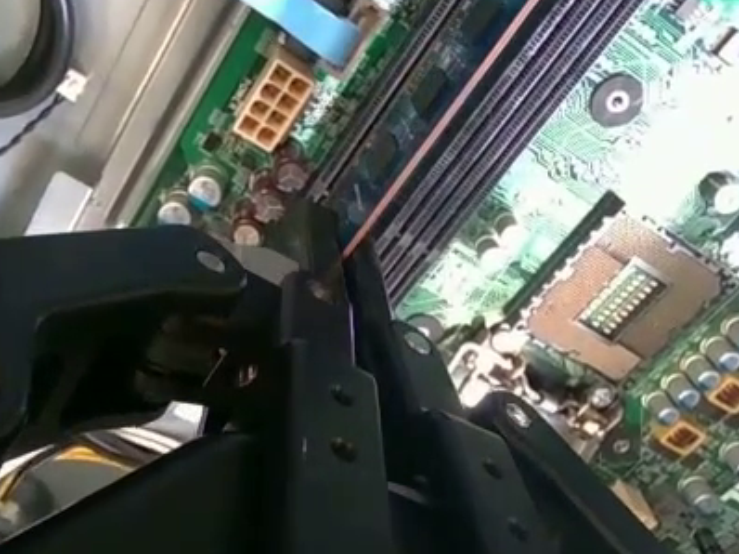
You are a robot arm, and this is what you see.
[request] What's the depth of the ram at (483, 71) in this frame? Reply in plain English.
[reply] The depth of the ram at (483, 71) is 15.7 cm.
[request] How far back from the lens is the spot at (251, 309)? Reply in plain English.
[reply] The camera is separated from the spot at (251, 309) by 10.9 cm.
[request] Given the spot at (290, 255) and the spot at (697, 502), return the one farther from the camera. Reply in plain English.
[reply] Checking the spot at (290, 255) against the spot at (697, 502), the farther from the camera turns out to be the spot at (697, 502).
[request] Please estimate how far the spot at (290, 255) lies from the spot at (697, 502). Reply in plain English.
[reply] distance from the spot at (290, 255) to the spot at (697, 502) is roughly 15.9 cm
[request] At what distance from the camera does the spot at (632, 339) appear? Reply in plain English.
[reply] Along the camera's viewing axis, the spot at (632, 339) is 20.3 cm out.
[request] I want the depth gap: how far behind the spot at (622, 523) is the spot at (201, 13)? Reply in plain English.
[reply] With the spot at (622, 523) set to zero depth, the spot at (201, 13) sits at 6.0 cm.
[request] Estimate the distance between the camera and the spot at (708, 512). Reply in plain English.
[reply] The spot at (708, 512) appears at a camera distance of 22.9 cm.
